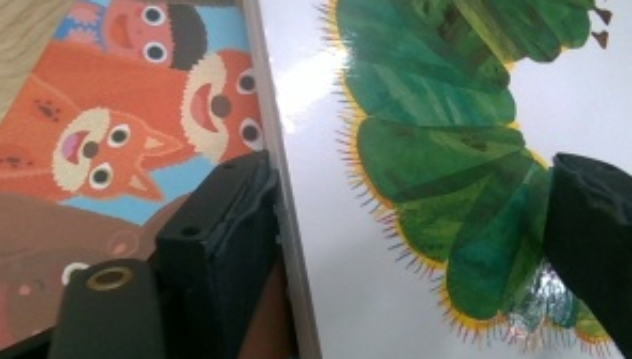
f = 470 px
Can you tell if the surface at (302,298) is more than 0.06 m away from the camera? -> yes
The surface at (425,18) closer than 0.2 m to the lens? -> yes
From this vantage point, how far off is the fox book @ (105,137)? -> 0.104 m
Estimate how far from the lens the surface at (146,69) is. -> 0.111 m
What is the depth value of the green caterpillar @ (423,114)? -> 0.092 m
Roughly how far is the green caterpillar @ (423,114) from the fox book @ (105,137) in the actual scene? -> 0.068 m
